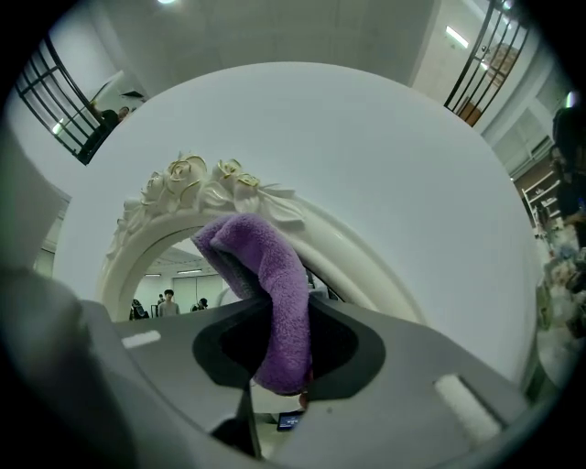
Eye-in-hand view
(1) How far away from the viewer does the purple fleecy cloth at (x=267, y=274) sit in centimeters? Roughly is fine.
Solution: 10
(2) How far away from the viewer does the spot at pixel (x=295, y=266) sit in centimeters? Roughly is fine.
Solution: 10
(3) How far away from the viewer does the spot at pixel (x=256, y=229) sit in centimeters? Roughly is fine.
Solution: 10
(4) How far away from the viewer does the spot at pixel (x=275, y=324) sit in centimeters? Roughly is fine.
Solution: 8
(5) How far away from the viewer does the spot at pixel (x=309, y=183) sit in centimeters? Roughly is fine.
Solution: 14
